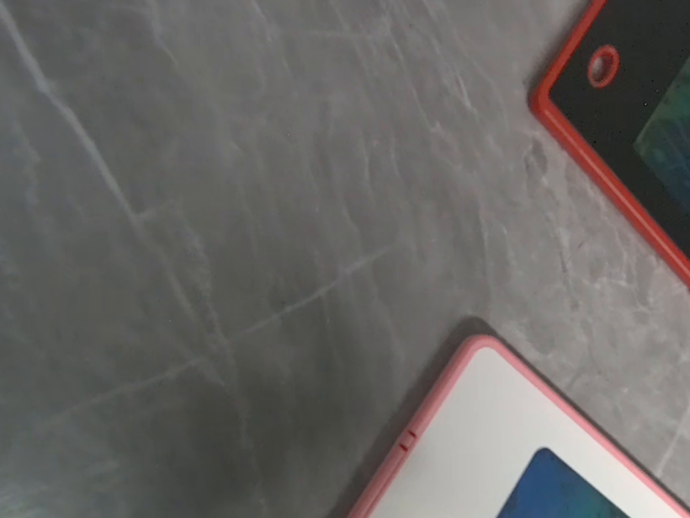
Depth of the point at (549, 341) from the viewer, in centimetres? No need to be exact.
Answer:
13
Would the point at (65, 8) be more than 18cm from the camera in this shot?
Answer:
Nope
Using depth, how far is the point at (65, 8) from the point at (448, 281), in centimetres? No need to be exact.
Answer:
9
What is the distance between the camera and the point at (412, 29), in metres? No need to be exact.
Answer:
0.13
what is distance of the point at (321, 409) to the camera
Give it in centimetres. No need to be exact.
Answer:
12
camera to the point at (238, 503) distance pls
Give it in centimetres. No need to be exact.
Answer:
12
